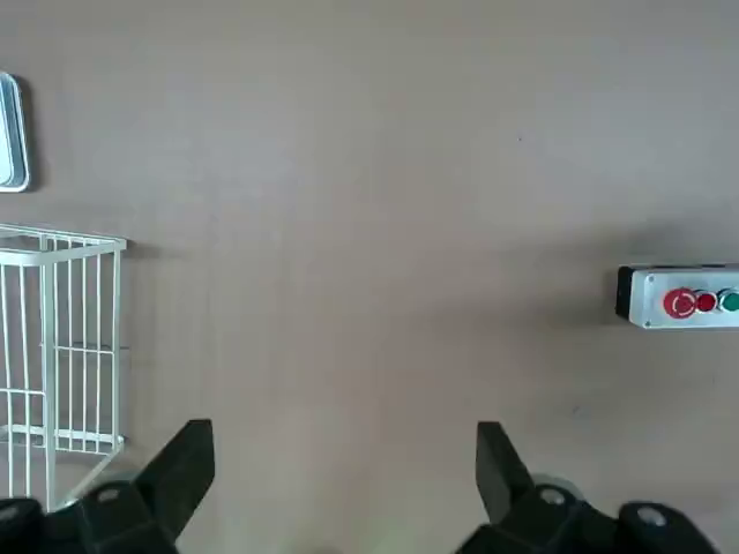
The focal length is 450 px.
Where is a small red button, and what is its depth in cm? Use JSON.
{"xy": [678, 302], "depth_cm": 54.2}
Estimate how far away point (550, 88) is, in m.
0.575
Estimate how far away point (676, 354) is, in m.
0.640
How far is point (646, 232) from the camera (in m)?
0.609
